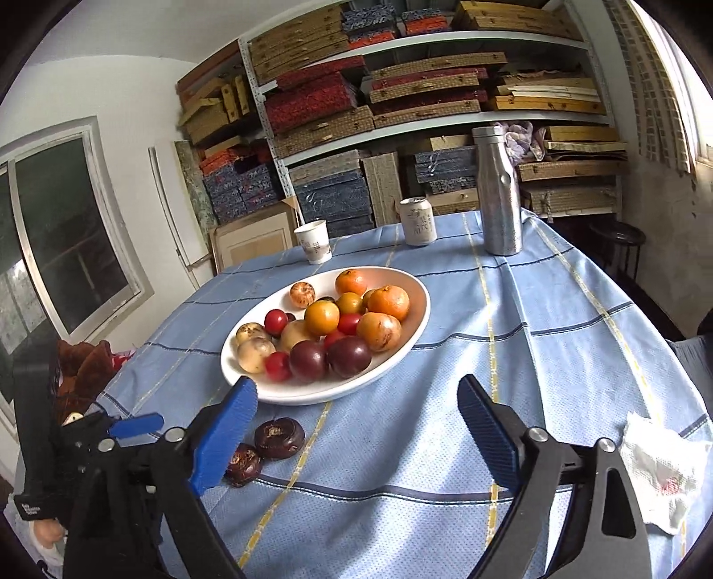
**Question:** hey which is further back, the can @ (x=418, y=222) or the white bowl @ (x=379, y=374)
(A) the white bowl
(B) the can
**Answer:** B

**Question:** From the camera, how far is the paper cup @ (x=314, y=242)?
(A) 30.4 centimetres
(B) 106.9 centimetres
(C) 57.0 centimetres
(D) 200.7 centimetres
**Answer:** C

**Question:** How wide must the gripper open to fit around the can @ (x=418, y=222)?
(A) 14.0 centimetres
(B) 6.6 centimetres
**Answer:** B

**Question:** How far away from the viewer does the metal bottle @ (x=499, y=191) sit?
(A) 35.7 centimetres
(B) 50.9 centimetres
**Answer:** A

